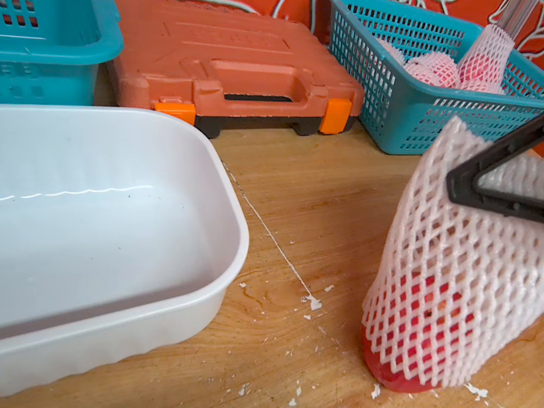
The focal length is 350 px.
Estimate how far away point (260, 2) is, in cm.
47.4
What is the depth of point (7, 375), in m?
0.158
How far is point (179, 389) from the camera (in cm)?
20.6
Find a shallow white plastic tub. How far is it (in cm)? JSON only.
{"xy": [36, 238], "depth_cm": 23.5}
